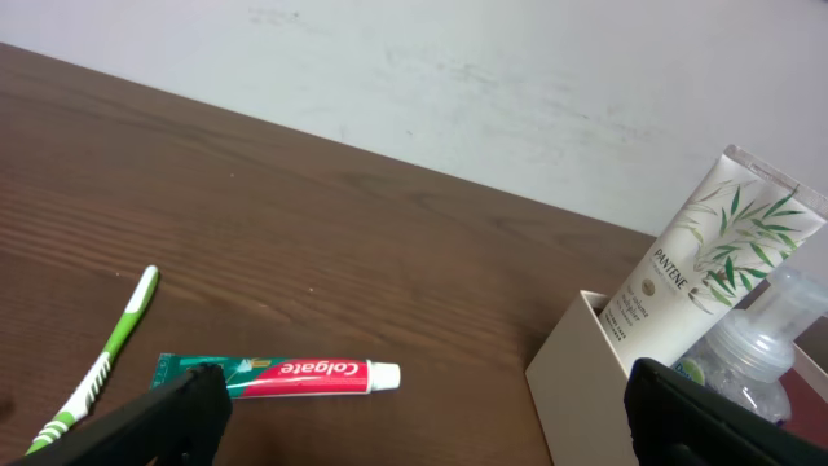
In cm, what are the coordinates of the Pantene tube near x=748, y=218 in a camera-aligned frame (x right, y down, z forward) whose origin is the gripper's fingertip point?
(16.5, -4.2, 11.1)
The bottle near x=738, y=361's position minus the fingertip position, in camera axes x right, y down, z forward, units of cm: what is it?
(18.4, 3.9, 14.2)
